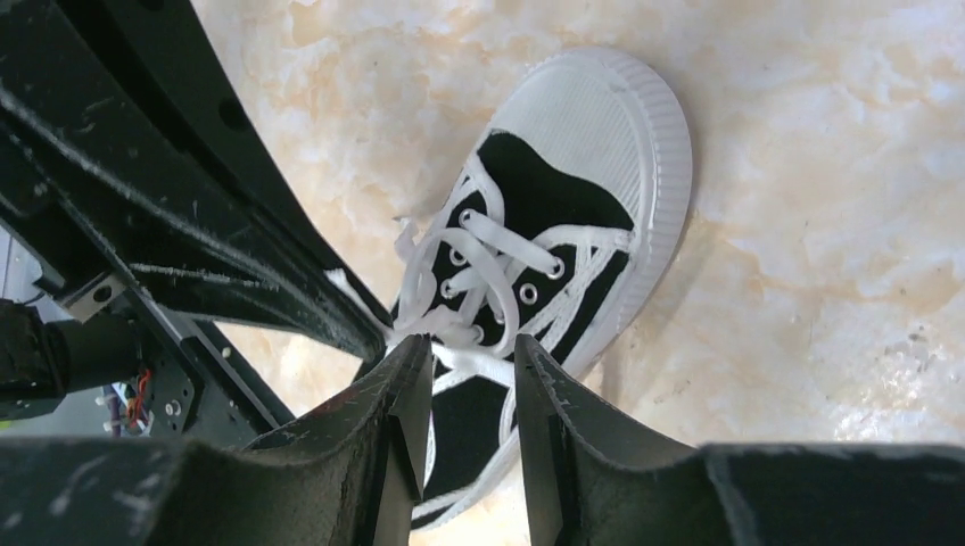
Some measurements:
the sneaker camera depth (cm): 20
required lateral move for the sneaker: right
